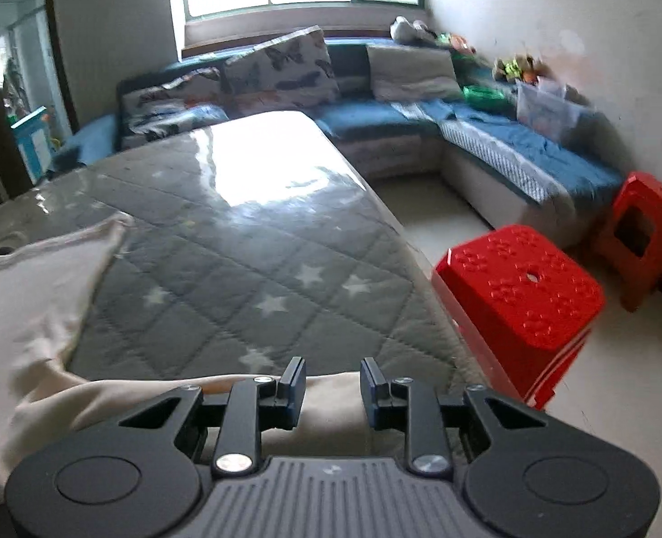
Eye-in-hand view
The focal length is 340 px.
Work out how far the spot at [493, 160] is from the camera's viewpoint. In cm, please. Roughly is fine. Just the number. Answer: 126
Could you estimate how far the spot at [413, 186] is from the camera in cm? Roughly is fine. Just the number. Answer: 170
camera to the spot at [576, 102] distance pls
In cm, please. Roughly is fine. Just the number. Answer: 125
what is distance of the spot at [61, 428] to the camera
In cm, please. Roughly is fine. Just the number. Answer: 13
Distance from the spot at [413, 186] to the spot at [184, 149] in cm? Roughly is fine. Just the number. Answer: 140
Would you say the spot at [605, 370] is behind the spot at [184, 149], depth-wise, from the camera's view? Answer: Yep
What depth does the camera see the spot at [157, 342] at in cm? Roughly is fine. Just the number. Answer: 22
